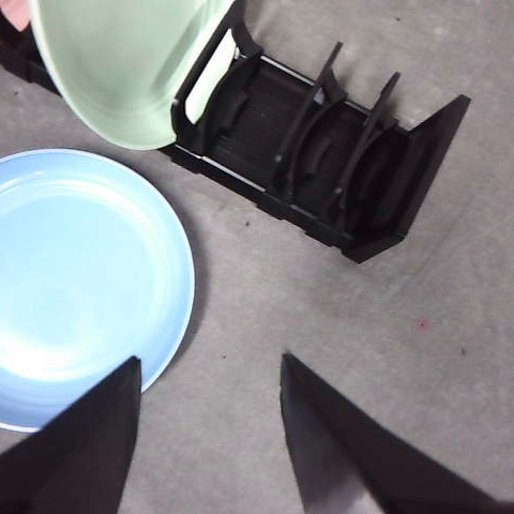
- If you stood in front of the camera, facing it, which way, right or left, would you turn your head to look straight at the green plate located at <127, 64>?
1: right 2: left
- 1
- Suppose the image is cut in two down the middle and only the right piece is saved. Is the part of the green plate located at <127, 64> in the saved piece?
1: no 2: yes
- 1
